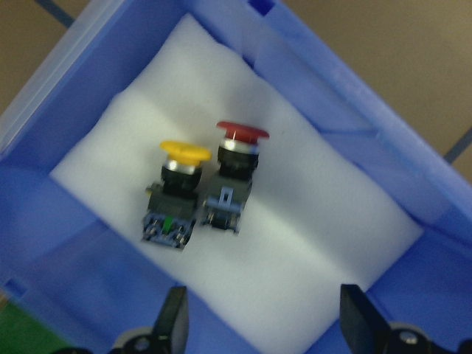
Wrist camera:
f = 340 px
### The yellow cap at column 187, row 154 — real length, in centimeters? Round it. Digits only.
3

